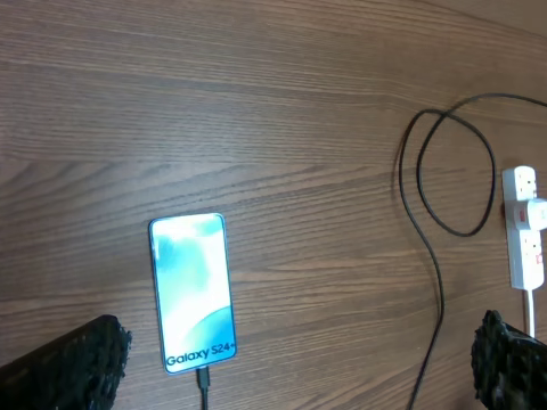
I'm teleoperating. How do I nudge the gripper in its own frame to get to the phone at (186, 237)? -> 12.3 centimetres to the left, 12.6 centimetres down, 25.8 centimetres forward
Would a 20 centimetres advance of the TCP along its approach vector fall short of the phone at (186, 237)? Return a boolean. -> true
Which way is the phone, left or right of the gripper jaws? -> left
